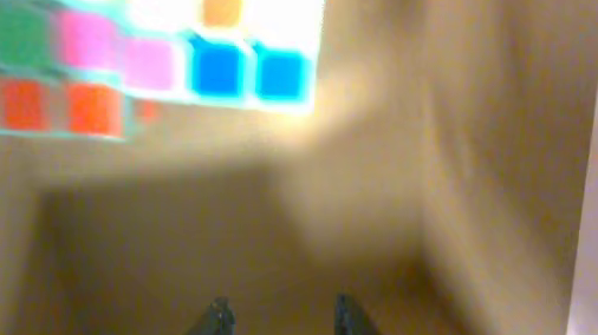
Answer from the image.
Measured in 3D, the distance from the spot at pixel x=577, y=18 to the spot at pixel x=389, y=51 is 0.072m.
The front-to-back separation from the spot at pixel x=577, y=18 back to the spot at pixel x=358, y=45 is 0.054m.
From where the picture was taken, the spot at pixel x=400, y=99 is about 0.185m away.
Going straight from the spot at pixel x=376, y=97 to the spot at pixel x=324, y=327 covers 0.118m.
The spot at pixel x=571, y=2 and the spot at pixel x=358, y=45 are 0.077m apart.
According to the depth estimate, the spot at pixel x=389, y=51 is 0.179m from the camera.
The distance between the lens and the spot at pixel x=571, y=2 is 0.125m.
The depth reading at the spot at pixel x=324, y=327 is 0.197m.
